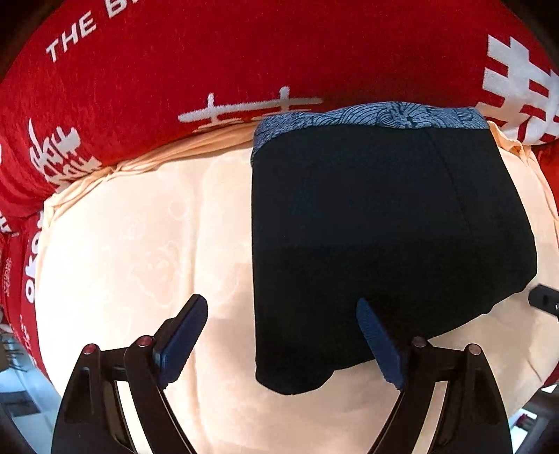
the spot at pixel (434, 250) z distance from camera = 12.1 cm
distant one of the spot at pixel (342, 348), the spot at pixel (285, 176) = the spot at pixel (285, 176)
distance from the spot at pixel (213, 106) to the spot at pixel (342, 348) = 25.3 cm
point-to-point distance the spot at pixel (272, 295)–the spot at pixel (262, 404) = 13.0 cm
